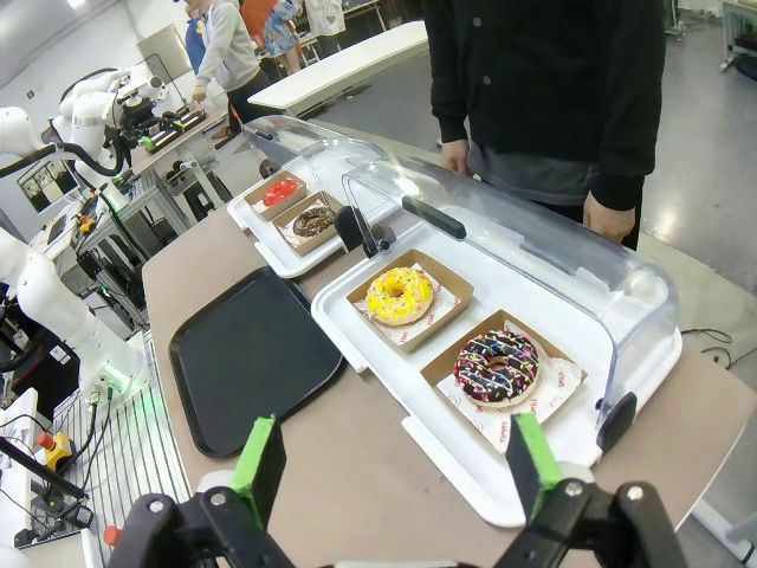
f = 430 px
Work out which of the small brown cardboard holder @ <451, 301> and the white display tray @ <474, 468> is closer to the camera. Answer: white display tray
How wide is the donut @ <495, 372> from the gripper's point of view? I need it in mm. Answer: 92
